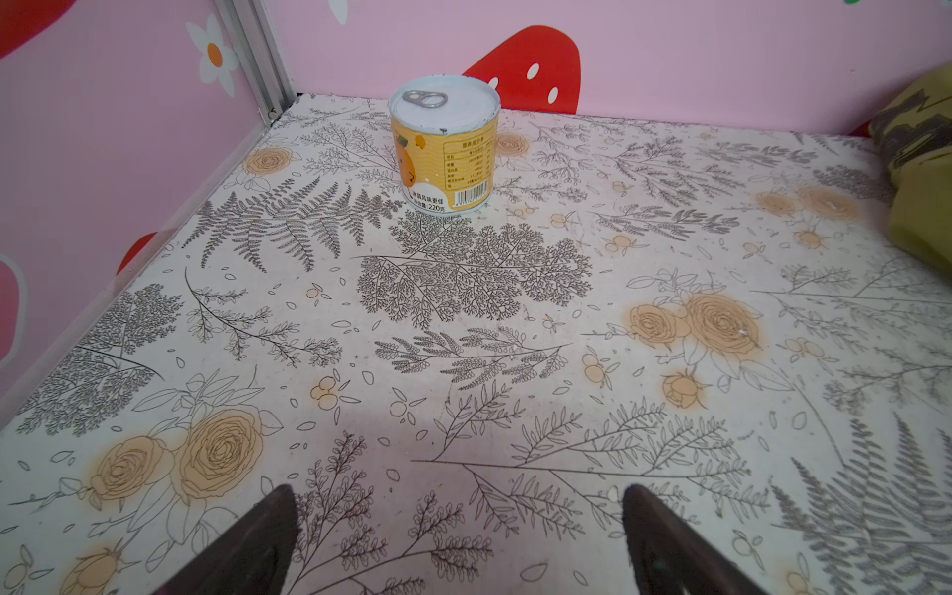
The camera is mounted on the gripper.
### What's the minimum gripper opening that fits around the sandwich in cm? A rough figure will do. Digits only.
Not in frame.

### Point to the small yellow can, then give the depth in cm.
column 445, row 149, 21 cm

